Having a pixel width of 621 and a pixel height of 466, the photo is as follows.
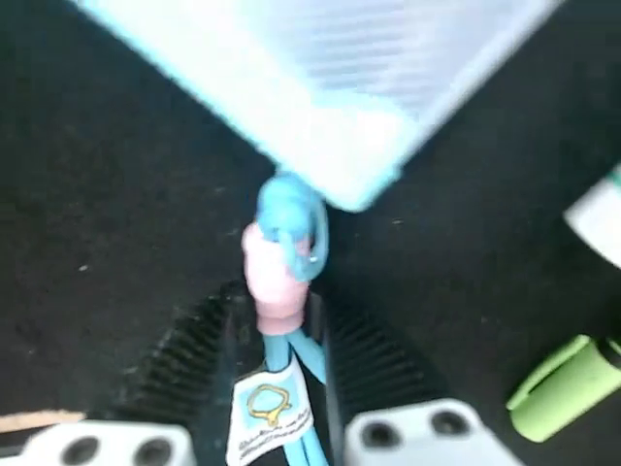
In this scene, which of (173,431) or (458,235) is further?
(458,235)

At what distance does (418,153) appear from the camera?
0.348 ft

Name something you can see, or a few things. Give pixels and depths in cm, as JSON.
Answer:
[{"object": "green highlighter", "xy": [568, 383], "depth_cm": 12.4}]

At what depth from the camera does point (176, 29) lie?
96 mm

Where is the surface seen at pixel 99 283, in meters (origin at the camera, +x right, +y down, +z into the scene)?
(-0.058, 0.016, 0.124)

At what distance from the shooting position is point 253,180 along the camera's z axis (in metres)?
0.11

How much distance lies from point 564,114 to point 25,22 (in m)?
0.12

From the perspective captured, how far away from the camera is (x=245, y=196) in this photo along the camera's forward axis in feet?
0.37

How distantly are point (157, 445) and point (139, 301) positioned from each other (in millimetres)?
57

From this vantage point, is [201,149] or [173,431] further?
[201,149]

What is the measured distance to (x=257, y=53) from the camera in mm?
97

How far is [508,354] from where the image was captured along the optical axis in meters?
0.13

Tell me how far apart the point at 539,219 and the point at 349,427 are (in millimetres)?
72

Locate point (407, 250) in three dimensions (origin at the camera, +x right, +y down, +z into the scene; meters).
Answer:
(0.027, 0.006, 0.117)

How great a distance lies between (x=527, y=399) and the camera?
136 mm

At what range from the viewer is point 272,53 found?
97 millimetres

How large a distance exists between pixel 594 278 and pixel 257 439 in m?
0.10
